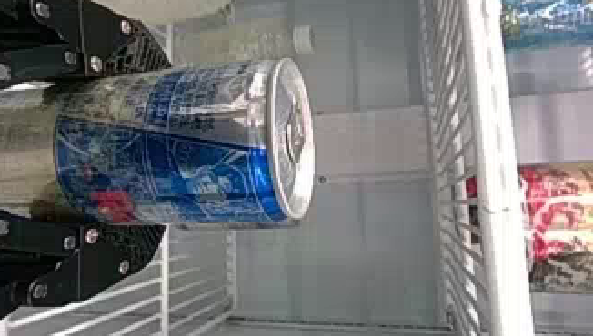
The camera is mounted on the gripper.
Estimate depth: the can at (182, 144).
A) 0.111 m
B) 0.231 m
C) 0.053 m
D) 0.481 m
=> A
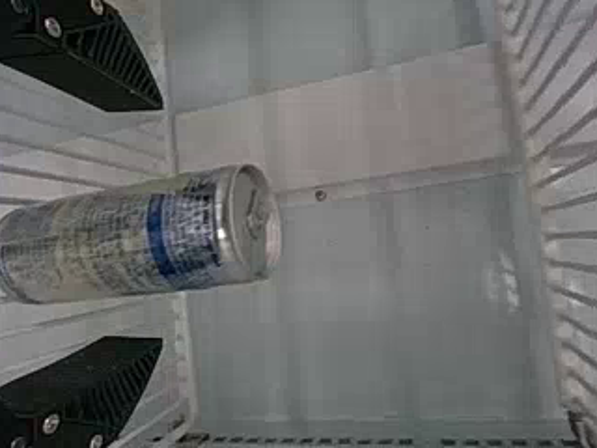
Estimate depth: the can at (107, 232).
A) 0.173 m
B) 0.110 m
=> A
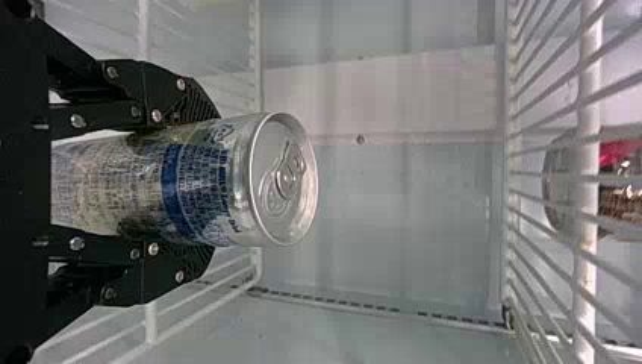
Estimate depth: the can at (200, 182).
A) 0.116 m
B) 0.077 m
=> A
